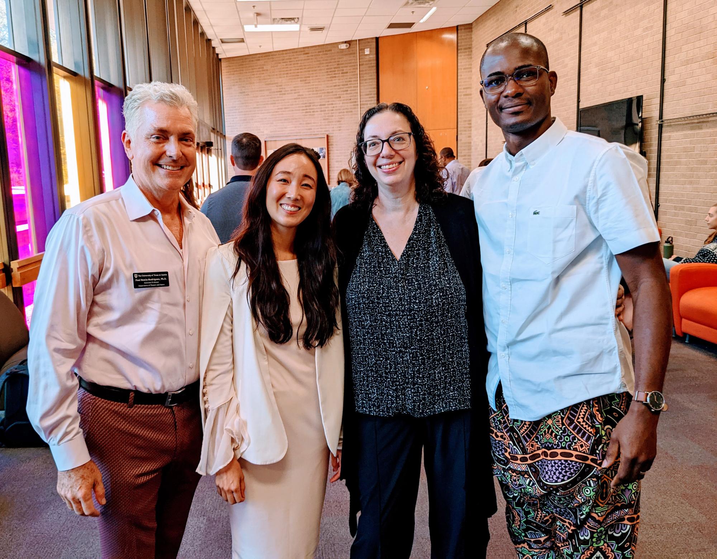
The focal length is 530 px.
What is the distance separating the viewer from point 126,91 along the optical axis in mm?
6395

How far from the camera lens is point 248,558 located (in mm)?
1652

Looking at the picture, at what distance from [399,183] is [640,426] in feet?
3.26

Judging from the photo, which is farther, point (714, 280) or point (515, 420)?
point (714, 280)

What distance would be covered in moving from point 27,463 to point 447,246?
3022 mm

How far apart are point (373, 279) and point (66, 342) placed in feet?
2.92

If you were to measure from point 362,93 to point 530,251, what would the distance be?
13275mm

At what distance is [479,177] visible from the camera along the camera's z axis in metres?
1.81

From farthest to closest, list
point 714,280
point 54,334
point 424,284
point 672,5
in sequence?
1. point 672,5
2. point 714,280
3. point 424,284
4. point 54,334

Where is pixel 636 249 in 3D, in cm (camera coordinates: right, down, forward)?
(72, -8, 137)

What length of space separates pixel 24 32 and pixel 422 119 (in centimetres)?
955

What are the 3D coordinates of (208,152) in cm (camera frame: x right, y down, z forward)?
(-356, -301, 1255)

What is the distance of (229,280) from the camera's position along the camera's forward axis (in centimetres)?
160

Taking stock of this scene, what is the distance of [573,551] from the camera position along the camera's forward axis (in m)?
1.54

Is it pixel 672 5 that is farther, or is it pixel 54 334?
pixel 672 5

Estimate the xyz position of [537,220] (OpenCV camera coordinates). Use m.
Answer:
(0.50, -0.17, 1.49)

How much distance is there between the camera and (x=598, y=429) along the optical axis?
1.46 m

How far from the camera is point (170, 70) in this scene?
8844 millimetres

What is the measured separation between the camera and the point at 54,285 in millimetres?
1413

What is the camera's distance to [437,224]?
5.71ft

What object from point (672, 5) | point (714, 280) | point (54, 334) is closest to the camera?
point (54, 334)

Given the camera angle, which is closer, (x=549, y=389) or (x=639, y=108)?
(x=549, y=389)

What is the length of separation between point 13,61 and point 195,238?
3630 millimetres
